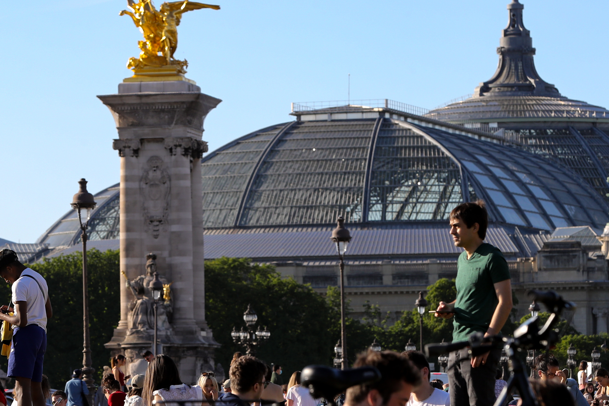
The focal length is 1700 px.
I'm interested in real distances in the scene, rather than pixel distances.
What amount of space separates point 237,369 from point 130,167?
3353 cm

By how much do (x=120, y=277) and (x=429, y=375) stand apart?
33006 millimetres

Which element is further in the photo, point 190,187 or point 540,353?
point 540,353

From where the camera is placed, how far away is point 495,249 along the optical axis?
40.6 feet

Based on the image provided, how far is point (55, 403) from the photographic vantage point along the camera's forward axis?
28605 millimetres

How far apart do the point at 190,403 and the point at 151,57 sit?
39.3m

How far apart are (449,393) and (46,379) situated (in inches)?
410

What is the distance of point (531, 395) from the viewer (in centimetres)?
695

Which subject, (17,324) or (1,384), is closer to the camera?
(17,324)

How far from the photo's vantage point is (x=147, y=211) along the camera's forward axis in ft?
150

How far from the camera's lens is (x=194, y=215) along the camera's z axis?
46054 mm

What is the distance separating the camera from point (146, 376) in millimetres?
15344

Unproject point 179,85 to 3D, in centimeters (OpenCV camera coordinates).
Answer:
(-332, -312, 4523)

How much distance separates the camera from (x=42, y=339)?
1666 cm

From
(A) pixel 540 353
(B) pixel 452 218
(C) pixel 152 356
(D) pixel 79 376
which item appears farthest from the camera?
(A) pixel 540 353

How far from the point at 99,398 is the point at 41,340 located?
13100 millimetres

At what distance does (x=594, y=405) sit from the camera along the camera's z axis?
3945 cm

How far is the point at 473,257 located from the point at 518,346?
4.99 metres

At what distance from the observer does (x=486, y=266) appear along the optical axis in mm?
11776

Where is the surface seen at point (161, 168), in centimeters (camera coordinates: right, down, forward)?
(-384, -93, 4559)

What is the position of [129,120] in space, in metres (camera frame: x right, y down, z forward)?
(-4.68, -2.21, 45.62)

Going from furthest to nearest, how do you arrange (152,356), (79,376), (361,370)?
(79,376), (152,356), (361,370)

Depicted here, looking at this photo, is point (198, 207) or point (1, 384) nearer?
point (1, 384)
